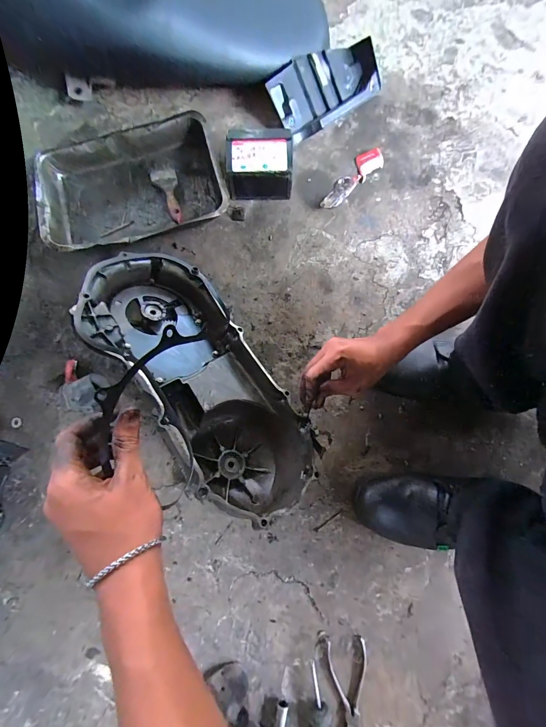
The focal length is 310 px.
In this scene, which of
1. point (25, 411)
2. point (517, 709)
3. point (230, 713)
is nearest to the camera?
point (517, 709)

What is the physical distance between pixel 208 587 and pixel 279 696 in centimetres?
17.1

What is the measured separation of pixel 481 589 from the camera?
241 millimetres

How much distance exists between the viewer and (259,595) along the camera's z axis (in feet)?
1.494

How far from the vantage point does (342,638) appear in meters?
0.445

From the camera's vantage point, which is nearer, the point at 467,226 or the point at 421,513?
the point at 421,513

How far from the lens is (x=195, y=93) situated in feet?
1.963

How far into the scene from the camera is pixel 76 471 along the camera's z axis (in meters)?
0.227

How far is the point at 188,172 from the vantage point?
573 millimetres

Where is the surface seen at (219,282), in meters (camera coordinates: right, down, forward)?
(-0.094, -0.143, 0.545)

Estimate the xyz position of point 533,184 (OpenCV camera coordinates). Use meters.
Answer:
(0.146, -0.100, 0.174)

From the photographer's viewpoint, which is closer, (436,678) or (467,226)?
(436,678)

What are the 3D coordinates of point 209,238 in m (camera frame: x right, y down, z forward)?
(-0.114, -0.225, 0.558)

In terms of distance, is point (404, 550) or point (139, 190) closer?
point (404, 550)

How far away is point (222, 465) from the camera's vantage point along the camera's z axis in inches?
17.91

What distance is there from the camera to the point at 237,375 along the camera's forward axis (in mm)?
474

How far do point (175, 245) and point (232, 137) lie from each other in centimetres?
20.0

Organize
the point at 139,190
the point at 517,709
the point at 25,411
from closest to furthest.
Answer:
the point at 517,709, the point at 25,411, the point at 139,190

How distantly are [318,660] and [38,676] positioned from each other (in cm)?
39.2

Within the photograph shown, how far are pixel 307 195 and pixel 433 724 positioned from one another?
83.4 cm

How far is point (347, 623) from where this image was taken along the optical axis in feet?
1.472

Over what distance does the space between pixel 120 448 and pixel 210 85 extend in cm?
70.7

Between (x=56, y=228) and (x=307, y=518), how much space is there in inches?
24.30
